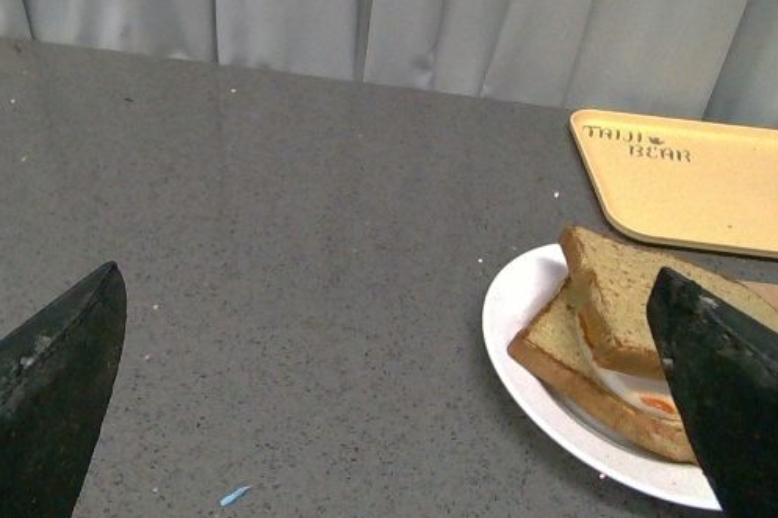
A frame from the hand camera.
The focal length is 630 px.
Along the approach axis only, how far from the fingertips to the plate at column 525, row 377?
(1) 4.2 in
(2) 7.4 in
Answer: 2
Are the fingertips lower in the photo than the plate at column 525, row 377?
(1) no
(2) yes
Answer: 1
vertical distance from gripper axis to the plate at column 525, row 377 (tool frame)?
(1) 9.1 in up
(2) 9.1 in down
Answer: 2
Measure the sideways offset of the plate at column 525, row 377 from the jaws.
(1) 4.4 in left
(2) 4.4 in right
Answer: 2
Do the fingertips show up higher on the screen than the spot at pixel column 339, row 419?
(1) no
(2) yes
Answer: 2
